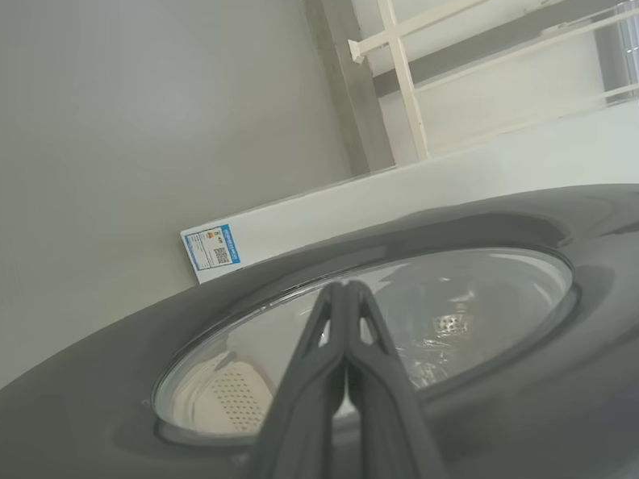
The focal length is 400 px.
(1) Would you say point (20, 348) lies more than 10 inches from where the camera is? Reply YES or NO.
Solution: YES
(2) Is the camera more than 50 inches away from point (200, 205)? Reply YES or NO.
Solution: NO
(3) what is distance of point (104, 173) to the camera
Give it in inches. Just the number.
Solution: 23.5
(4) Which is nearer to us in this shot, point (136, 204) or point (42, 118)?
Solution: point (42, 118)
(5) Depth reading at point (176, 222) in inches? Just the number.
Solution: 26.5
